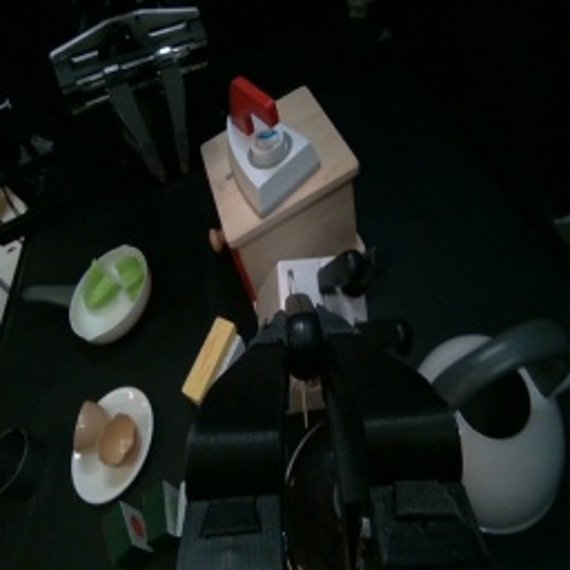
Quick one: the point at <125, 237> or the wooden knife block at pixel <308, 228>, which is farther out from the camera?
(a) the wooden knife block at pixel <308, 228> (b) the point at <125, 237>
(b)
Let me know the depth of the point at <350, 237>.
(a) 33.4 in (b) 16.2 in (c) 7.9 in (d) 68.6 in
(b)
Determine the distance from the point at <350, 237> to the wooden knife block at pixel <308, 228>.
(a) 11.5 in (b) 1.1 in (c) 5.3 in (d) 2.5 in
(d)
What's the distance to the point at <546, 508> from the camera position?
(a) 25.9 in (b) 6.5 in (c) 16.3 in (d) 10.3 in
(d)
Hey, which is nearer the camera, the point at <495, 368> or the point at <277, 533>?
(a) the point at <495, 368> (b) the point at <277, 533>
(b)
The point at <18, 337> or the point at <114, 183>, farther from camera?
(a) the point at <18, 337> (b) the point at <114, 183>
(b)
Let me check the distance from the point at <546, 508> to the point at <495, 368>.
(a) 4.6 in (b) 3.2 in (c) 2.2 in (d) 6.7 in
(a)
